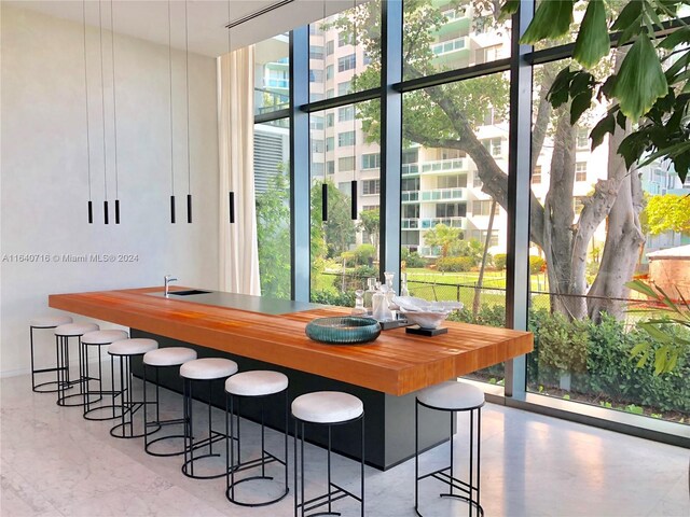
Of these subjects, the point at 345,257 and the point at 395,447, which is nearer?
the point at 395,447

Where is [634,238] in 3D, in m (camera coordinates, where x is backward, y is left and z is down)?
(-4.03, -2.15, -0.15)

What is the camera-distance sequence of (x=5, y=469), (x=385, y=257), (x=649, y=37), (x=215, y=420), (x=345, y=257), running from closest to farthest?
(x=649, y=37)
(x=5, y=469)
(x=215, y=420)
(x=385, y=257)
(x=345, y=257)

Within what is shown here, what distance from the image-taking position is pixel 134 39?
6156mm

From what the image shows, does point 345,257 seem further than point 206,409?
Yes

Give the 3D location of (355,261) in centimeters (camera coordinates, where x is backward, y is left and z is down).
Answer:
(-605, -11, 3)

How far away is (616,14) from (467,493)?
3.50 m

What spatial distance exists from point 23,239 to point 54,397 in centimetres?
170

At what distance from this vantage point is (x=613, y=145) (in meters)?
4.18

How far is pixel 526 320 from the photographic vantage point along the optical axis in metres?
4.45

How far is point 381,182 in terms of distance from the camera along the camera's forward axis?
17.0ft

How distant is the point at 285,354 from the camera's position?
293 centimetres

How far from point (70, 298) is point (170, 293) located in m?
0.91

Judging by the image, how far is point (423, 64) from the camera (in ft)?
17.5

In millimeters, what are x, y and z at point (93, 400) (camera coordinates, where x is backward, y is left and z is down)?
(-4613, 2140, 1205)

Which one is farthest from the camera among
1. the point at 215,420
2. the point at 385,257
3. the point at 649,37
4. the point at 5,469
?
the point at 385,257

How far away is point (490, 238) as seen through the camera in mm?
5020

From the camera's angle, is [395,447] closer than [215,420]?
Yes

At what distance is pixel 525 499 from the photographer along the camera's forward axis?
113 inches

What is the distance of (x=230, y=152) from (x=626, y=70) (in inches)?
237

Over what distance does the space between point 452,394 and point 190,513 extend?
145 cm

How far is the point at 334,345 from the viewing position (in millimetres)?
2910

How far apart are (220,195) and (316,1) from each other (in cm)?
282
